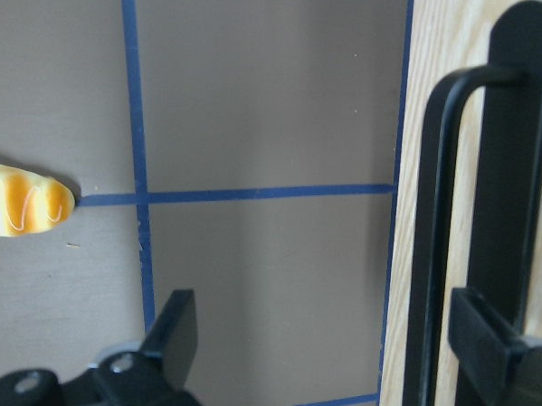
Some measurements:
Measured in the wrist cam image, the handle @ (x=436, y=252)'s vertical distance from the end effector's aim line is 0.021 m up.
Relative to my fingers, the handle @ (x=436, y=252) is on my right.
